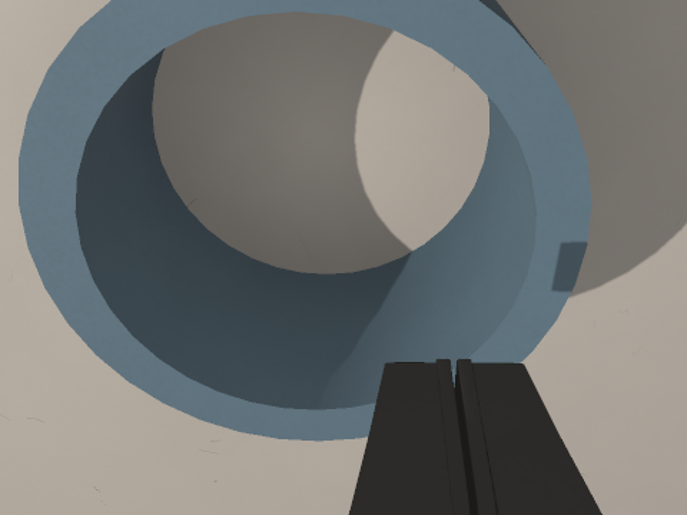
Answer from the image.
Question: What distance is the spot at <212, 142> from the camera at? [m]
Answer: 0.156

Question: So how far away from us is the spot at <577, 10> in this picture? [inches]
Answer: 5.4

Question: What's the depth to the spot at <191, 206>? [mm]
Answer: 165

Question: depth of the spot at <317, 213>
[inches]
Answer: 6.5

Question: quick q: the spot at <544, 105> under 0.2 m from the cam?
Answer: Yes

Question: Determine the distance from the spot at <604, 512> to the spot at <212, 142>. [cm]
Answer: 17.6

